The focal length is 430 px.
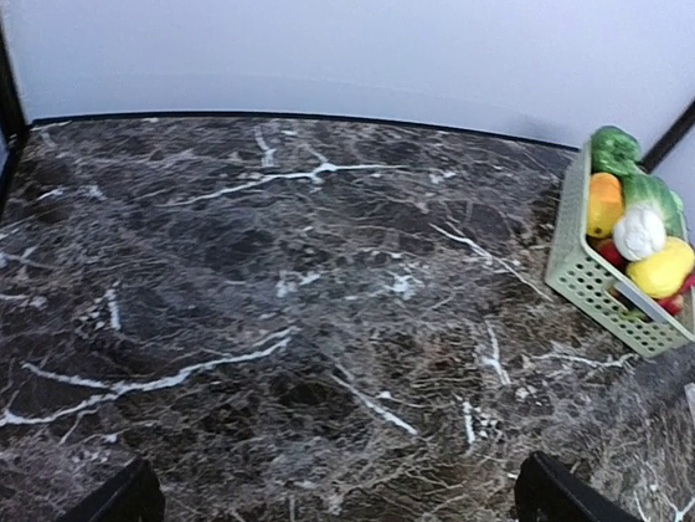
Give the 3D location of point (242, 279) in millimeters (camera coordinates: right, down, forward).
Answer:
(-92, 16, 367)

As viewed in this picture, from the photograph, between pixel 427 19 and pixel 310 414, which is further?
pixel 427 19

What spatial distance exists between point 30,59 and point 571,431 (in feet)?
2.348

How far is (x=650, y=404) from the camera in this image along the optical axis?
0.415 m

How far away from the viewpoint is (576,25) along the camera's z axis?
1.617 ft

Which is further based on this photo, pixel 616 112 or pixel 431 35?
pixel 616 112

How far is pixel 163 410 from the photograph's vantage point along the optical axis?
11.25 inches

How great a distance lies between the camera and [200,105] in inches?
19.14

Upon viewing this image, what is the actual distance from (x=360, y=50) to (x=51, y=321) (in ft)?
1.465

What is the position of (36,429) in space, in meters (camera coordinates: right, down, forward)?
(-0.233, 0.128, 0.243)

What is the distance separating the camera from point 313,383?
33.3cm

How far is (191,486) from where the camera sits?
26.2cm

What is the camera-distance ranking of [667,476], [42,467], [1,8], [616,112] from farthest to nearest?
[616,112] > [667,476] > [1,8] > [42,467]

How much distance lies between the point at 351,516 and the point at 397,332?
166mm

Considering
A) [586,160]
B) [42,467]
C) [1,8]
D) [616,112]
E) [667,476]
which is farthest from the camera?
[616,112]

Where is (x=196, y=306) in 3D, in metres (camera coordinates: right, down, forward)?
(-0.126, 0.038, 0.341)

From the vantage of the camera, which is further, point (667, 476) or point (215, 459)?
point (667, 476)

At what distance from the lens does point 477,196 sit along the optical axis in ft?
1.703

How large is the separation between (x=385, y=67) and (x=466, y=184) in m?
0.182

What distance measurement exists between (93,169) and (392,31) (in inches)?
14.90

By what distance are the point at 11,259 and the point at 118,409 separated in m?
0.180

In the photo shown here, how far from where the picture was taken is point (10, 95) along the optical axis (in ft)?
1.191

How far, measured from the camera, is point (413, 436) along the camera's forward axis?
329mm
